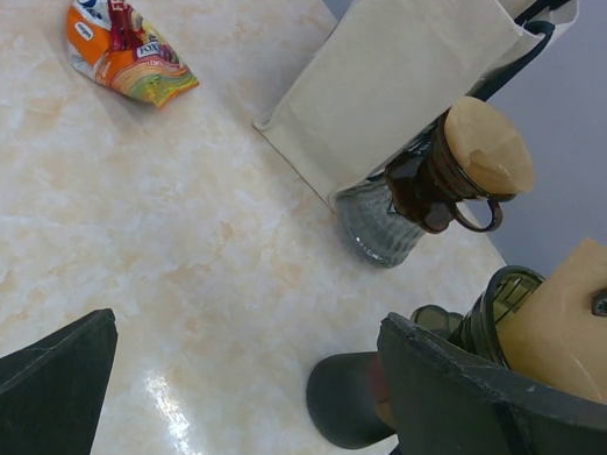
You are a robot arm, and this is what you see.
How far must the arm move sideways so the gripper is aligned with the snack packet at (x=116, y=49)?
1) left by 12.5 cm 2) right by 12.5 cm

1) left by 12.5 cm

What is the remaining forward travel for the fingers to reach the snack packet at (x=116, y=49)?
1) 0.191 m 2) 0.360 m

2) 0.360 m

